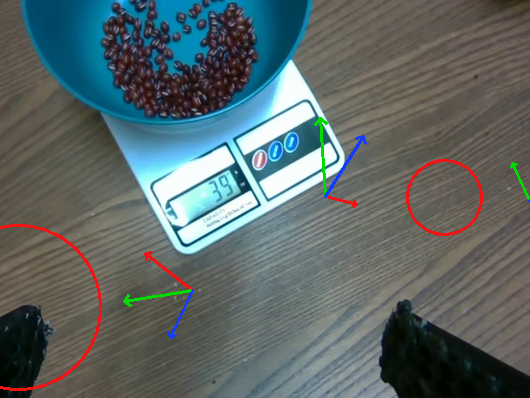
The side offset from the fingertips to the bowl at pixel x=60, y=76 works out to 9 centimeters to the left.
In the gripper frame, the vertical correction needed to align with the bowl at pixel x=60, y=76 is 5 centimeters up.
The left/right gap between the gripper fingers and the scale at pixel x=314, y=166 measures 7 centimeters to the right.
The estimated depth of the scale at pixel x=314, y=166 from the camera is 28 centimeters.
